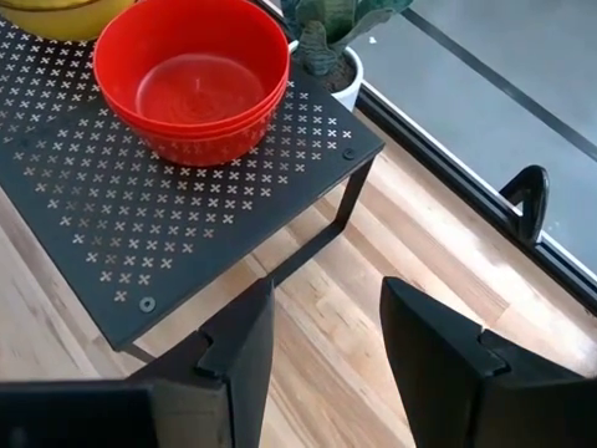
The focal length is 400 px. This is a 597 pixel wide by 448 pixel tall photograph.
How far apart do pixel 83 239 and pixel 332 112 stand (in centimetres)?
19.8

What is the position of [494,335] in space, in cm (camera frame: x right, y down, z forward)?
(3.5, 2.0, 7.3)

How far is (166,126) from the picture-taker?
221mm

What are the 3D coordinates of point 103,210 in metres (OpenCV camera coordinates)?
(-0.127, -0.009, 0.261)

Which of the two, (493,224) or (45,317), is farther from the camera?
(493,224)

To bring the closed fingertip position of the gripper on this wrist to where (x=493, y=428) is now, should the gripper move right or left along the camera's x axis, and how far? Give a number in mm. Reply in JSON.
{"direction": "right", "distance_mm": 19}

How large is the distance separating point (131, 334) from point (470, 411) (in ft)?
0.69

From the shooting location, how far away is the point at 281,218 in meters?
0.27

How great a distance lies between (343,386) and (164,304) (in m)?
0.21

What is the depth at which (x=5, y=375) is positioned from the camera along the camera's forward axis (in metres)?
0.35

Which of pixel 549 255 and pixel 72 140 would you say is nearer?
pixel 72 140

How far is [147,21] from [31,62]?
0.12 m

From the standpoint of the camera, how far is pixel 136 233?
0.26 meters

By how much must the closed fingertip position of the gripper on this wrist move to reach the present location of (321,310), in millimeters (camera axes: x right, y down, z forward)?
(14, 66, 292)

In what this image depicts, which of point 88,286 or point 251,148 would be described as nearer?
point 88,286

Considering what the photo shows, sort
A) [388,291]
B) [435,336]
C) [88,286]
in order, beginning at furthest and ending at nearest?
1. [88,286]
2. [388,291]
3. [435,336]

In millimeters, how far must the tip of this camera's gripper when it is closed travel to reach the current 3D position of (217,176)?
192

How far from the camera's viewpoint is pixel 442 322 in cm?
7.7

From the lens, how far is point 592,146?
1.74m

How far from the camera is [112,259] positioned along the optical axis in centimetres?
24.8

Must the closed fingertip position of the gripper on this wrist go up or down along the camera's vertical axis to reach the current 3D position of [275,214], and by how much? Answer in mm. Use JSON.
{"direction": "up", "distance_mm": 25}

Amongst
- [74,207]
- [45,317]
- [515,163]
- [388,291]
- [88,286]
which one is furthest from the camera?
[515,163]

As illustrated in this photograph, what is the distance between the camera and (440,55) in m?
1.91

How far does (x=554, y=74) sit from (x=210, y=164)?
2.18 meters

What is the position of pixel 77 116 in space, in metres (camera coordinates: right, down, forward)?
(-0.162, -0.079, 0.291)

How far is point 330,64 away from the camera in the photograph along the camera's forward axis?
424 millimetres

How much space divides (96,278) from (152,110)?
0.387 feet
